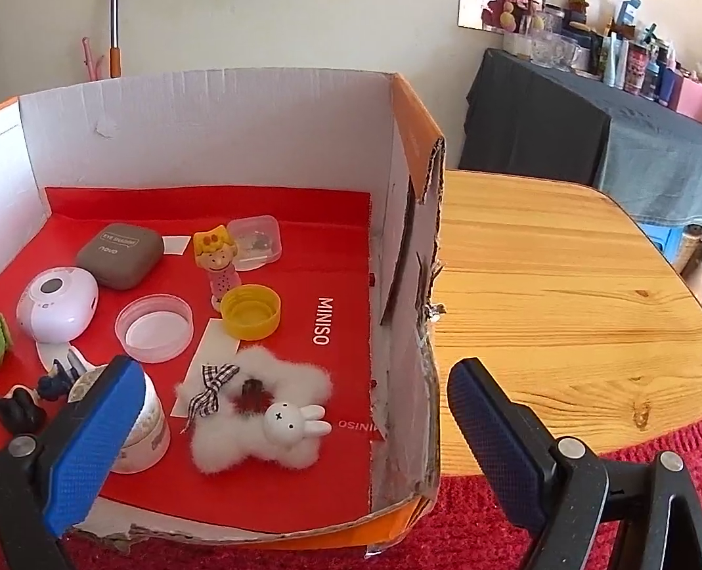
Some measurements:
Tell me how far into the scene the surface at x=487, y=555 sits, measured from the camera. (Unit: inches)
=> 4.8 inches
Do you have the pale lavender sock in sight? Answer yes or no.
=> No
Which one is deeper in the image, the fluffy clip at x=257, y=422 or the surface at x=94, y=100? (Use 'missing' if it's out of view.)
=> The surface at x=94, y=100
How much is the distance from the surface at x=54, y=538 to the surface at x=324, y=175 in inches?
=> 9.3 inches
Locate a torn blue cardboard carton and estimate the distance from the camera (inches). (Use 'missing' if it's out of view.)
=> missing
